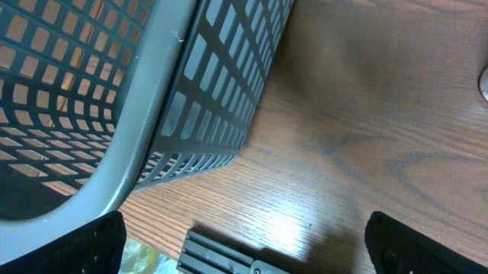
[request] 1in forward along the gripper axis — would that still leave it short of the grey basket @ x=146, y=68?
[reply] Yes.
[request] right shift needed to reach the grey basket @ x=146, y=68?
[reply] No.
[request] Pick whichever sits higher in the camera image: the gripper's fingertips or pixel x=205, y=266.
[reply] The gripper's fingertips.
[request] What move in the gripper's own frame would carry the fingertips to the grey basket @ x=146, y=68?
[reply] 1.6in left, 2.1in up, 1.4in forward.
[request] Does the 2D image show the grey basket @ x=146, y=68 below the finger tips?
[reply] No.
